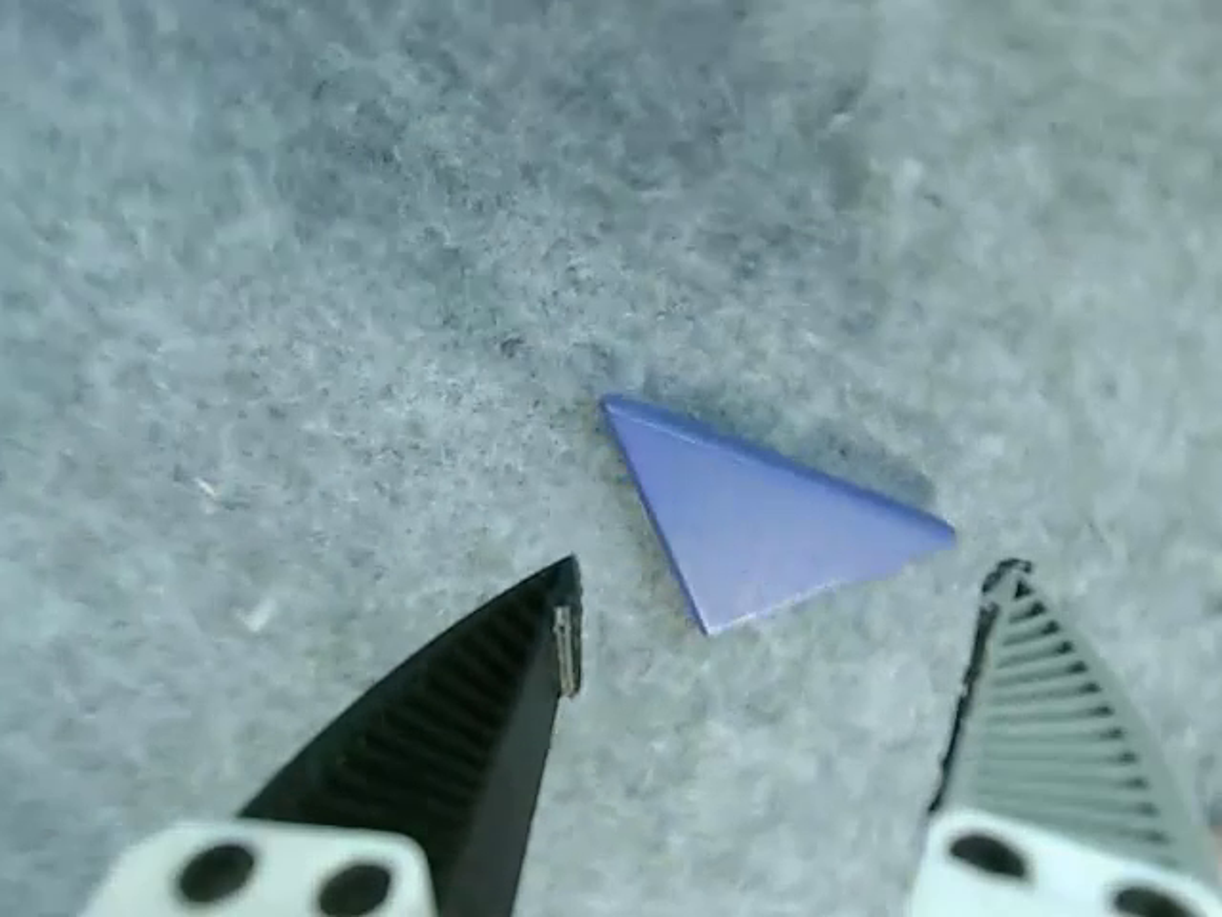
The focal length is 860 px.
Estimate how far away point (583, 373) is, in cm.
14.8
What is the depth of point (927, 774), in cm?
17.5
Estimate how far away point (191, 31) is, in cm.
13.2
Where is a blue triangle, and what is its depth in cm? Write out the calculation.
Location: (760, 533)
Edge pixels: (713, 633), (783, 457)
Size in the image = sqrt((783 - 713)^2 + (633 - 457)^2) = 189 px
Real size: about 3.4 cm
Distance = focal length * real size / size in the image = 860 * 3.4 / 189 = 15.5 cm
